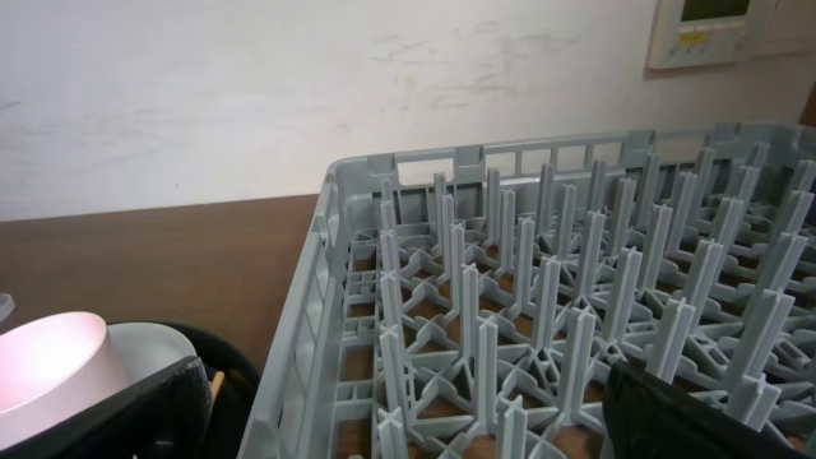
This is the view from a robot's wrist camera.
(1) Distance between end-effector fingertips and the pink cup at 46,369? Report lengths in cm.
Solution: 27.1 cm
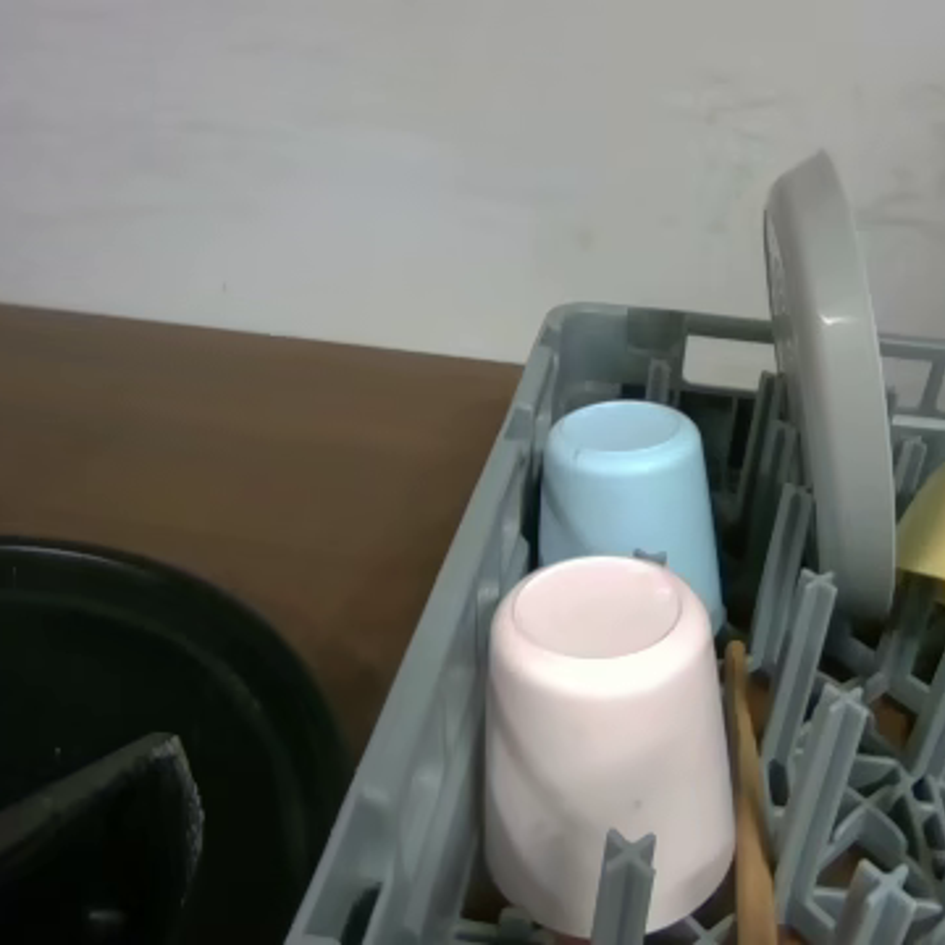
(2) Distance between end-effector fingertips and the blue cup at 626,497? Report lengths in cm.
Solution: 20.4 cm
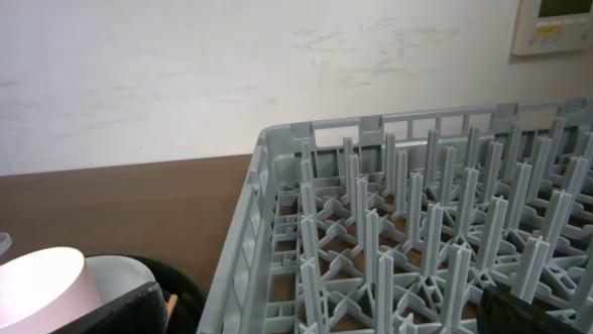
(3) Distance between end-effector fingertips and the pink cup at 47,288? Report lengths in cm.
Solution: 26.2 cm
